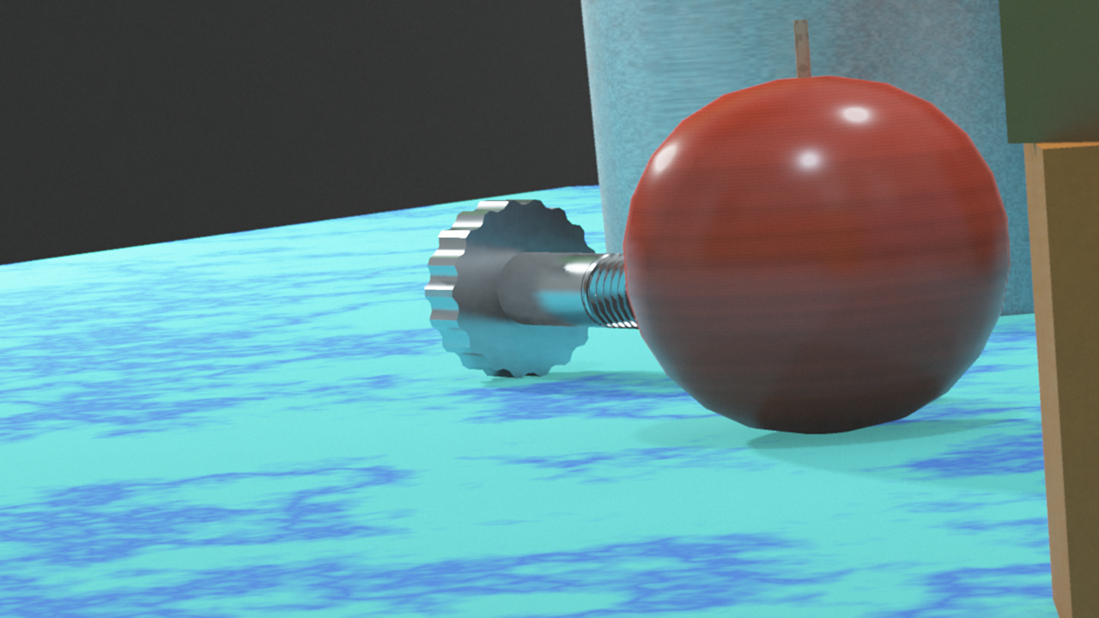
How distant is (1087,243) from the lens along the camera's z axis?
43.1cm

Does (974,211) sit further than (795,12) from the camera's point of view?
No

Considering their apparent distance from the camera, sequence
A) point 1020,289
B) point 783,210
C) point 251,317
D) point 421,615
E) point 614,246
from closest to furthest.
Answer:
point 421,615
point 783,210
point 1020,289
point 614,246
point 251,317

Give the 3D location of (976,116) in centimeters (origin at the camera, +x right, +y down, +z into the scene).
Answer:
(9.9, -4.4, 90.3)

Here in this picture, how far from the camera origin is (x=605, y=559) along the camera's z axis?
54.6 centimetres

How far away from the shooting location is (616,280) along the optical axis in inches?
31.38

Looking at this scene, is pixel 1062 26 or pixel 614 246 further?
pixel 614 246

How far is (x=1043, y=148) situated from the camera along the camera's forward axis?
0.433m

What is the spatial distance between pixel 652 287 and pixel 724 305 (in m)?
0.017

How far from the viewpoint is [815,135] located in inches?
26.01

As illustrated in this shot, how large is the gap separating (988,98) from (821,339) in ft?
0.847

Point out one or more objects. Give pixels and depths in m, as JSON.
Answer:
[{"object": "bolt", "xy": [521, 288], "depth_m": 0.824}]

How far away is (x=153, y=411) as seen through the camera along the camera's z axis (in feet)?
2.699

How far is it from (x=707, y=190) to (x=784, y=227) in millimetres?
16

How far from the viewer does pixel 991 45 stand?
0.902 m

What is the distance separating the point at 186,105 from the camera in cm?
385.1

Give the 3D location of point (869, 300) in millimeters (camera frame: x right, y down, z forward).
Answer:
(54, -1, 655)

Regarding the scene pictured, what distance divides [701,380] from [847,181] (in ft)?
0.146
